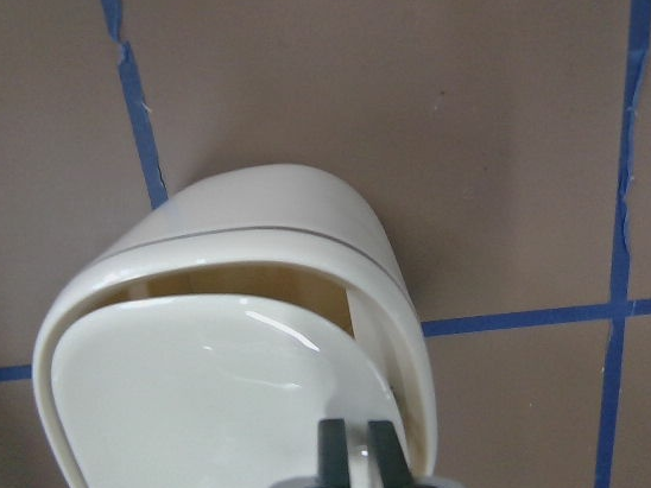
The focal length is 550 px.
**Question:** what depth is point (x=423, y=287) at
[centimetres] Leave out the unit.
**Answer:** 30.6

**Question:** what's the real distance point (x=245, y=380) to point (x=78, y=88)
[centimetres] Leave out the unit.
**Answer:** 18.5

**Question:** Q: distance between point (x=209, y=71) and point (x=19, y=278)? [centimetres] Leave out the unit.
**Answer:** 16.1

**Question:** How far back from the lens is point (x=56, y=132)? [centimetres] Leave out the unit.
**Answer:** 27.6

**Question:** Point (x=245, y=380) and point (x=19, y=278): which is further from the camera?
**Answer:** point (x=19, y=278)

**Question:** How far does the camera sit from point (x=209, y=71)? [centimetres] Leave out the unit.
**Answer:** 26.6

